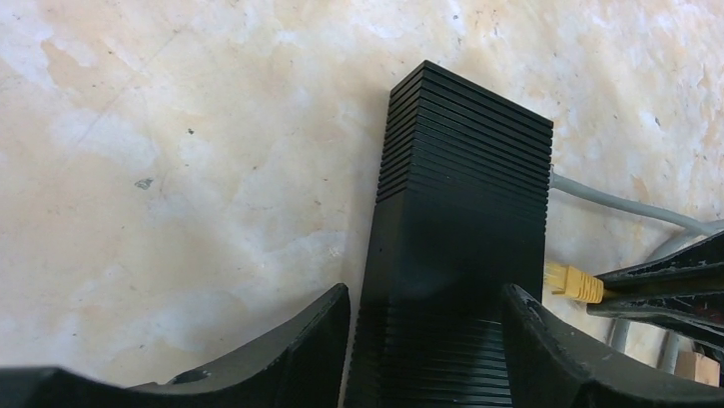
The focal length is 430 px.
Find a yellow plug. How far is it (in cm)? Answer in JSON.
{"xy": [572, 284], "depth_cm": 18.8}
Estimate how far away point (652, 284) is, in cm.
17.9
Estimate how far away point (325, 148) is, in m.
0.160
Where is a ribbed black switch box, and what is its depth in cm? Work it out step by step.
Location: (460, 209)
Edge pixels: (365, 267), (541, 286)
Size in the image = sqrt((541 - 365)^2 + (286 - 267)^2) = 177 px
True size: about 6.8 cm
Depth = focal length * true size / size in the image = 430 * 6.8 / 177 = 16.5 cm
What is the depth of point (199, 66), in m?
0.142
